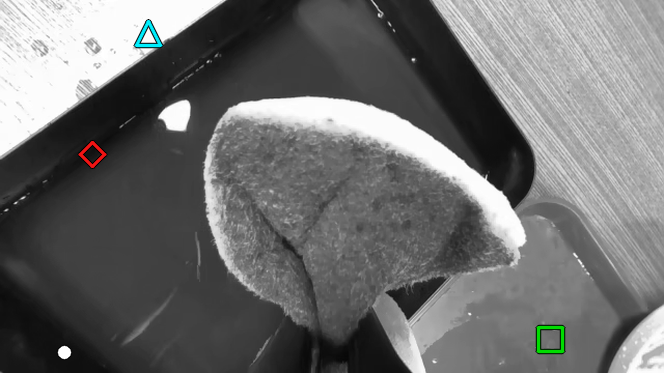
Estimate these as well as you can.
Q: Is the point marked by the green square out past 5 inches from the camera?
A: yes
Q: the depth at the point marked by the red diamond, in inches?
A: 7.0
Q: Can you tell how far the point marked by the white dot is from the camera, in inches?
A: 6.7
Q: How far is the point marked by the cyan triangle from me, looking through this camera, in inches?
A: 7.4
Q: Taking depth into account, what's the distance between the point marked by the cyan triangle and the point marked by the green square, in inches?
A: 13.6
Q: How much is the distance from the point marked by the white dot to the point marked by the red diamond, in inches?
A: 4.0
